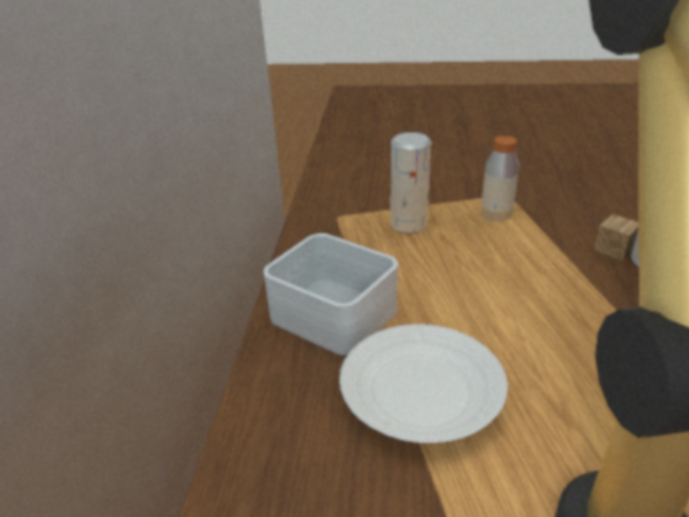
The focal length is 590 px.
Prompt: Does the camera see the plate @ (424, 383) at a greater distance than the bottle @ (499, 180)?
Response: No.

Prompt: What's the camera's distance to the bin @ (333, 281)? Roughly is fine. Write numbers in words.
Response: Seventy-five centimetres.

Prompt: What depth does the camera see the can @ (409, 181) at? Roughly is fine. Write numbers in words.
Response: Eighty centimetres.

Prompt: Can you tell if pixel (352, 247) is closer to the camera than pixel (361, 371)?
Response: No.

